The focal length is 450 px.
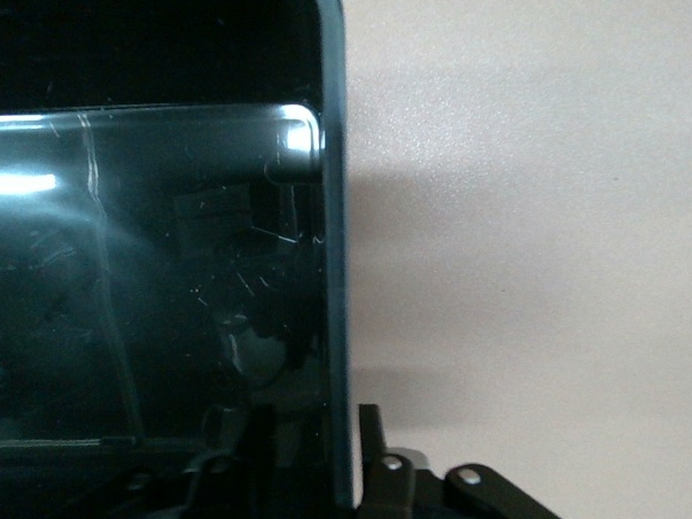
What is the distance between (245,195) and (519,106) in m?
0.11

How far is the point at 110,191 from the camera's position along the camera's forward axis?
17.1 centimetres

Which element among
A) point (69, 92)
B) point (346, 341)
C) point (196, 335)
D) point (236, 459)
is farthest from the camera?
point (196, 335)

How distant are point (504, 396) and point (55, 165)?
206 millimetres

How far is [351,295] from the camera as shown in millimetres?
186

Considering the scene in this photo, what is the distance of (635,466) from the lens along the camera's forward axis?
0.20 m

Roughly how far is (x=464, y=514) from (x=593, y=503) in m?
0.14

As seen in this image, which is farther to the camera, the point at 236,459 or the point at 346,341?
the point at 236,459

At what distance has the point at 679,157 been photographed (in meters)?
0.17

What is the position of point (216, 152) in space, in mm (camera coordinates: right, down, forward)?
(-48, -40, 166)

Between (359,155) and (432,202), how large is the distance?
1.34 inches

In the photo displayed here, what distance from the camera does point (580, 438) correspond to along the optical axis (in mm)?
196

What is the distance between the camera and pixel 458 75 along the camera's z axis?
0.554 feet

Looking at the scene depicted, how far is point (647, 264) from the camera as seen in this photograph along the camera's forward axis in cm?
18.0

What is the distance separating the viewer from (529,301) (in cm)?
18.4

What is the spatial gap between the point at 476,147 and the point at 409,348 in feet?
0.28

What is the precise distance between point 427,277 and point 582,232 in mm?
64

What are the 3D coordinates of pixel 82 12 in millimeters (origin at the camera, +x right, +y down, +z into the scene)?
(-92, -86, 154)

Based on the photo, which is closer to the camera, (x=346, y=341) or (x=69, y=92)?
(x=346, y=341)

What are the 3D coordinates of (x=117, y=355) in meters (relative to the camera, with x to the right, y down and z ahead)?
(-0.101, 0.042, 0.194)

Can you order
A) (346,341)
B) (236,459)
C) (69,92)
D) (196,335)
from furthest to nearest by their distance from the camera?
(196,335) → (69,92) → (236,459) → (346,341)

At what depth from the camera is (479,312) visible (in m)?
0.19

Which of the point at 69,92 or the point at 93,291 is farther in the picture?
the point at 93,291
